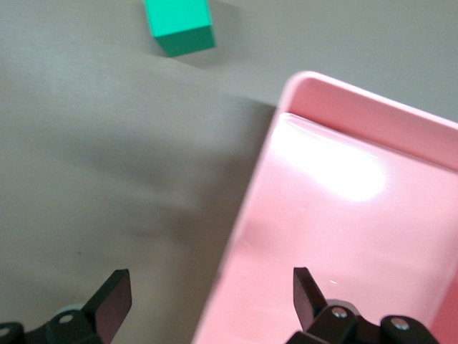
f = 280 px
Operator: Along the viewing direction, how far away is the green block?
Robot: The depth is 22.2 centimetres.
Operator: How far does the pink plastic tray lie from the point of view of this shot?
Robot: 27.5 centimetres.
